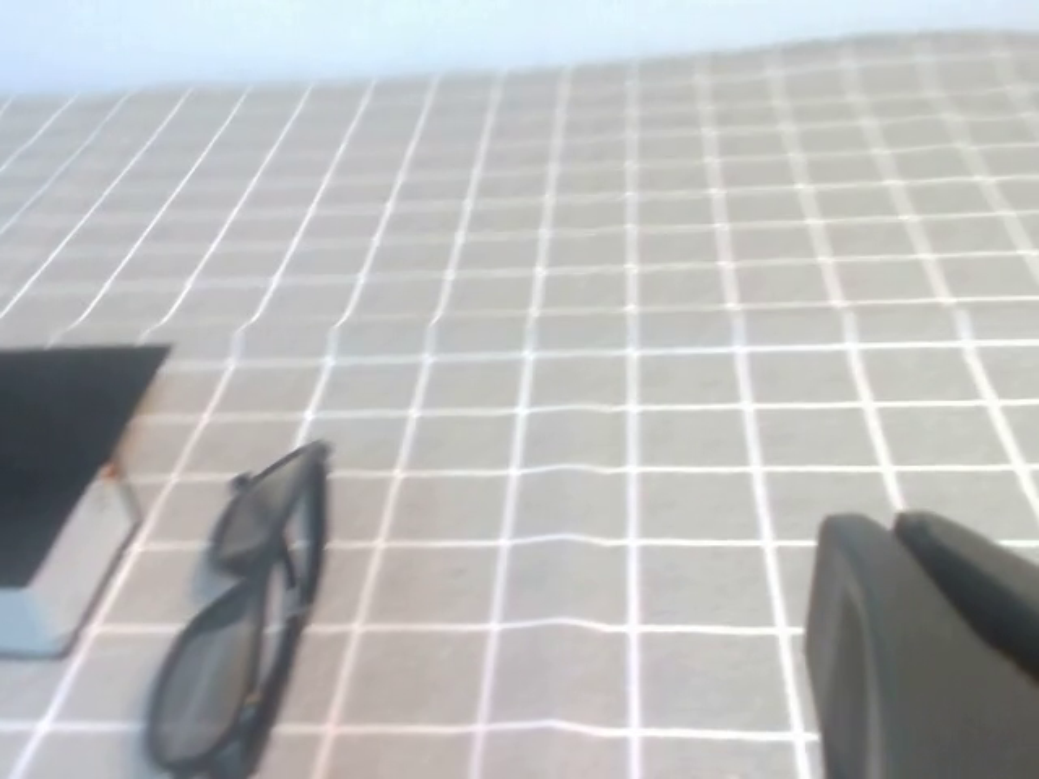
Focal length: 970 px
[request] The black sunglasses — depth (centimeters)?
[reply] 32.1 centimetres.
